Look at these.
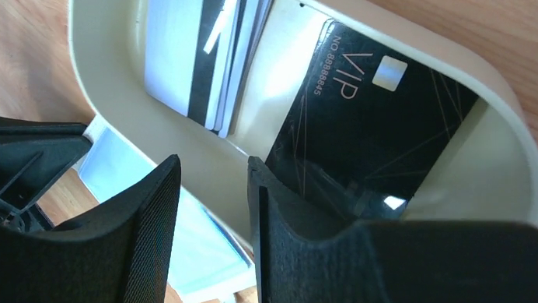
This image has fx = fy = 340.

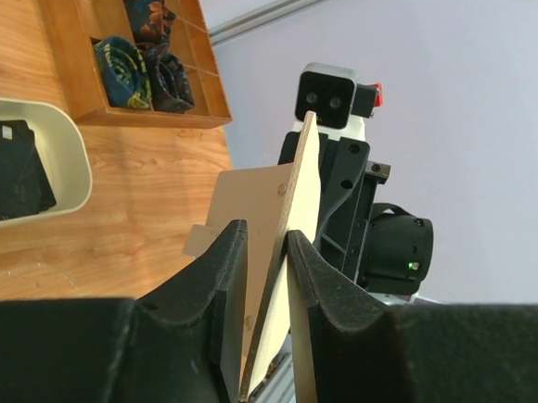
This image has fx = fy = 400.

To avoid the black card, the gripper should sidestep right.
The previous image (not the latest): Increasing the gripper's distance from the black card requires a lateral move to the left.
